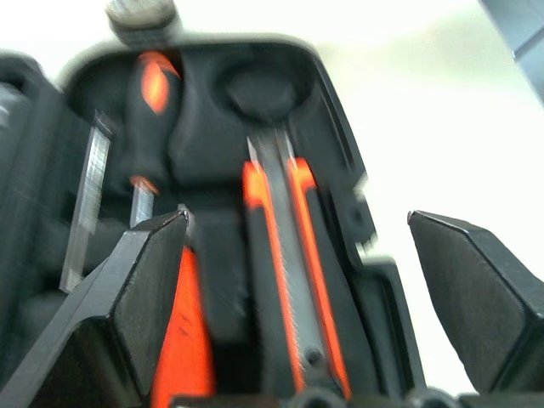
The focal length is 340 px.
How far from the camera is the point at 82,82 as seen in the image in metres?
0.182

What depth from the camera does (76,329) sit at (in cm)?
5.4

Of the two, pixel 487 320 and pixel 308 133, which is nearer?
pixel 487 320

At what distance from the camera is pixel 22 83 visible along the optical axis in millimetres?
181

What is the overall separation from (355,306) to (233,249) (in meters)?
0.051

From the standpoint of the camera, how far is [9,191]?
13.8 centimetres

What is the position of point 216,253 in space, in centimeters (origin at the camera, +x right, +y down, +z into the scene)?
(-2.2, 1.9, 13.2)

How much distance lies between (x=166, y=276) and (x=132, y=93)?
13.4 centimetres

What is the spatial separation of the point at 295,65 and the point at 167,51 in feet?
0.240

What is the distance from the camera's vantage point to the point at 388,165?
18.1 cm

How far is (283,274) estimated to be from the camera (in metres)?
0.122

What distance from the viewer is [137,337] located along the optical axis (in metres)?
0.065

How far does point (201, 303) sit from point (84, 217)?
0.211 feet

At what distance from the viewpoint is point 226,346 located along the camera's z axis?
0.388ft

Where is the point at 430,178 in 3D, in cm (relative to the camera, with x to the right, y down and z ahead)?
(8.3, -1.4, 17.7)

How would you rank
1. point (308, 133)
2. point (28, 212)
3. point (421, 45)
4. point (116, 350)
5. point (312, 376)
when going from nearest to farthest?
point (116, 350) → point (312, 376) → point (28, 212) → point (308, 133) → point (421, 45)

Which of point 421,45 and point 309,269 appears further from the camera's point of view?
point 421,45

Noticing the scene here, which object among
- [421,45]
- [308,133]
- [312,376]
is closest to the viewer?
[312,376]

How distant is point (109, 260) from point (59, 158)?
110 mm

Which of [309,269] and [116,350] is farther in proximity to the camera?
[309,269]

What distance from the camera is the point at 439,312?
0.085 m

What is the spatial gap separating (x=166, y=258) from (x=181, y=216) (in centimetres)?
2.2

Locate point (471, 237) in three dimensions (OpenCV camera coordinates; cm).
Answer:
(4.4, 0.7, 7.4)
